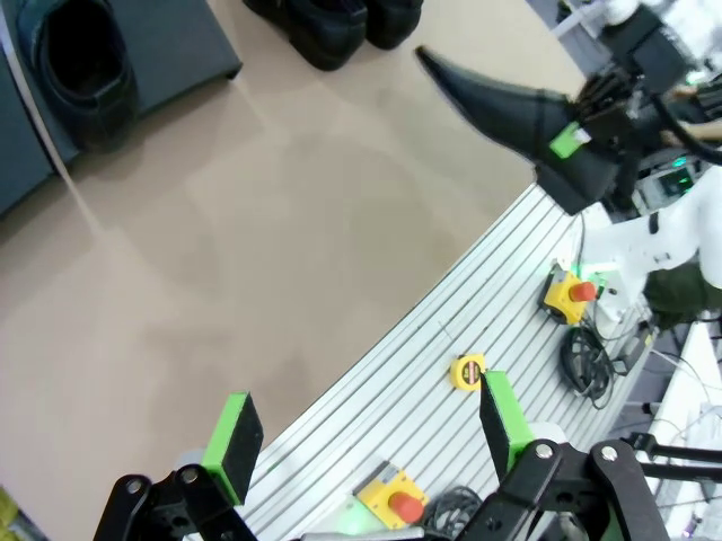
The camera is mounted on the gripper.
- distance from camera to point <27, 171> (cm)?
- 28.0 cm
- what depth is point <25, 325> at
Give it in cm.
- 31.7 cm
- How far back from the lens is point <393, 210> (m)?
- 0.499 m
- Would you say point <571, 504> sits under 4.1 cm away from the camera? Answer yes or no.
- no
